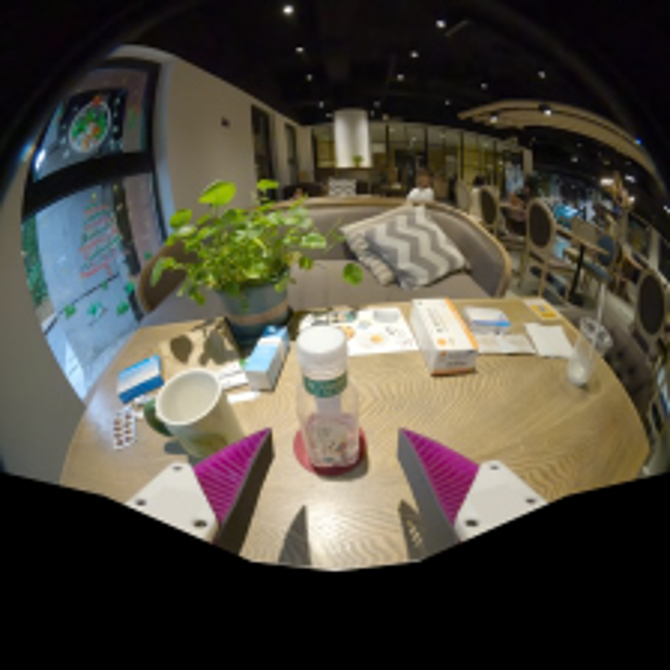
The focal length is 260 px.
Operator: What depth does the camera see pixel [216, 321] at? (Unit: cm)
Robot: 55.8 cm
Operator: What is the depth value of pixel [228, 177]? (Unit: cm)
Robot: 211.5 cm
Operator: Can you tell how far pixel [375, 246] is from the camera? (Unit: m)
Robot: 1.189 m
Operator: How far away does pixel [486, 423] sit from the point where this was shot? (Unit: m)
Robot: 0.298 m
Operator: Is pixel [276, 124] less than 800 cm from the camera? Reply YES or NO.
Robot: YES
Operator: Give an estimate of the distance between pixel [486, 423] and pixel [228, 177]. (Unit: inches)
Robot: 109.7 in
